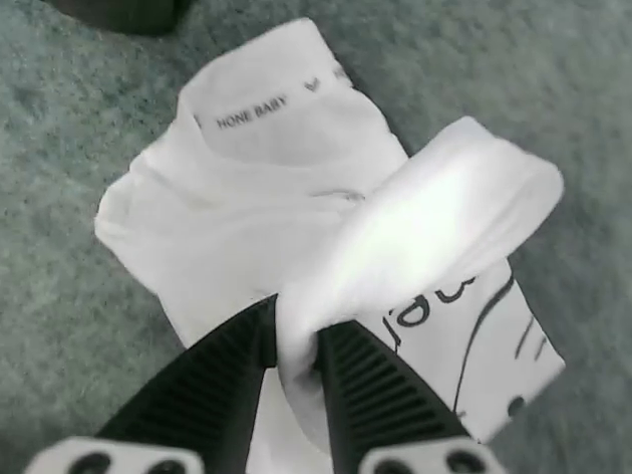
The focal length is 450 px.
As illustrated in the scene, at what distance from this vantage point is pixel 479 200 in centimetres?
13.8

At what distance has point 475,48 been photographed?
0.638 ft

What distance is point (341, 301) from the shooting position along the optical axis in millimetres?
127

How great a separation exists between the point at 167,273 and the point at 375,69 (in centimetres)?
11.9

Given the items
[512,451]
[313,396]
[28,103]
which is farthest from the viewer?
[512,451]

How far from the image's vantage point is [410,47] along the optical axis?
0.193 metres

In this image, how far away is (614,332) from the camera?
21.2cm

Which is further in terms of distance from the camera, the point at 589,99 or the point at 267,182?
the point at 589,99

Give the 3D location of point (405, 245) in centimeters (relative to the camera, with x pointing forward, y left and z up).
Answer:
(13.3, -2.6, -0.2)

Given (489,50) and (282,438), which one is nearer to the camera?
(282,438)

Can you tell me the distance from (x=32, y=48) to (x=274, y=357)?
147 mm

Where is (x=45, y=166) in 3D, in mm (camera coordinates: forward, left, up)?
(172, 103, 27)

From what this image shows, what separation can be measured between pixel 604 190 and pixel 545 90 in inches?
2.05

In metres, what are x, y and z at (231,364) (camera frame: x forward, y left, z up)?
(0.103, 0.019, -0.029)

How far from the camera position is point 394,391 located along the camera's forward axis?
95 mm

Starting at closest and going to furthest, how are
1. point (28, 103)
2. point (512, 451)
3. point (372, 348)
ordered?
point (372, 348)
point (28, 103)
point (512, 451)

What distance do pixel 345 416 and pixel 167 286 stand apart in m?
0.084

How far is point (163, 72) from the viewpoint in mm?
172

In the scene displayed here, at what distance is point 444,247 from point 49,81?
0.155 m

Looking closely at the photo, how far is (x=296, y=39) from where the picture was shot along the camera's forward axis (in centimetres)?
16.1

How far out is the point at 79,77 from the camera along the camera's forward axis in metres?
0.171

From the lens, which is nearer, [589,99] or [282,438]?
[282,438]

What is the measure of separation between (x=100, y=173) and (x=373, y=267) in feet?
0.371
